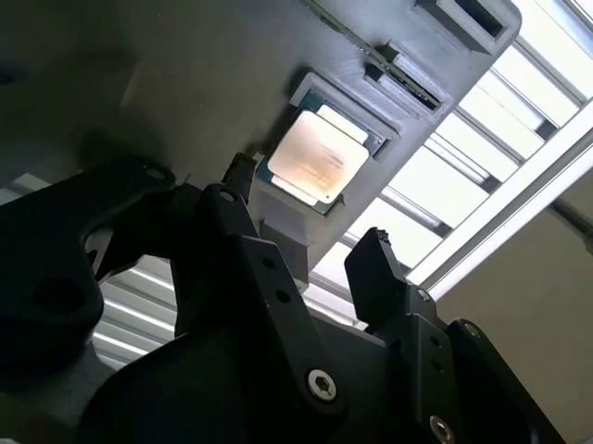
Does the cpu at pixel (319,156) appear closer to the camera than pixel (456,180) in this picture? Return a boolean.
true
